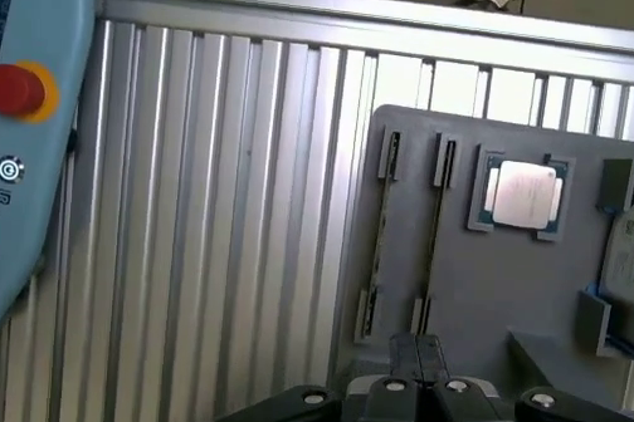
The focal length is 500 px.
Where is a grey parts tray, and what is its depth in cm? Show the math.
Location: (503, 284)
Edge pixels: (351, 237), (598, 274)
Size in pixels = √((598 - 351)² + (274 - 237)²) = 250 px
Actual size ≈ 17.4 cm
Depth = focal length × actual size / size in pixels = 500 × 17.4 / 250 = 34.8 cm
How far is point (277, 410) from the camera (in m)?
0.097
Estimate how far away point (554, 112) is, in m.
0.344
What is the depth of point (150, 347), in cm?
35.3
